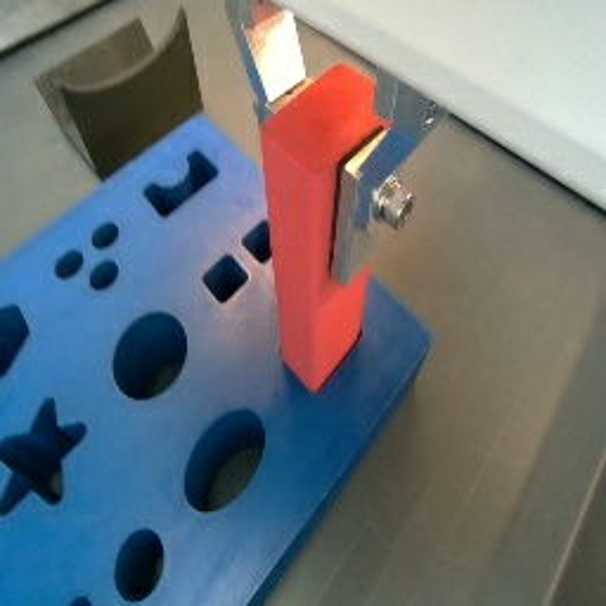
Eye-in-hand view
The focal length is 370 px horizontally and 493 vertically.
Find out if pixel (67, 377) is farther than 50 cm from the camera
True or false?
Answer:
False
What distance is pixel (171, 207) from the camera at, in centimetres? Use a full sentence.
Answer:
The distance from the camera to pixel (171, 207) is 28.2 cm.
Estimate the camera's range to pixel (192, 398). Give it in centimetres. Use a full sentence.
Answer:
Along the camera's viewing axis, pixel (192, 398) is 20.0 cm out.
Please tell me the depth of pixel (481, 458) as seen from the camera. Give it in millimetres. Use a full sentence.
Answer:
The range from the camera to pixel (481, 458) is 231 mm.
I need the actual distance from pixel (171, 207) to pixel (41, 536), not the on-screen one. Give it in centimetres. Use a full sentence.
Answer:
The segment joining pixel (171, 207) and pixel (41, 536) has a length of 17.8 cm.
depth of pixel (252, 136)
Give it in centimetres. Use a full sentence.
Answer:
The distance between the lens and pixel (252, 136) is 36.7 cm.
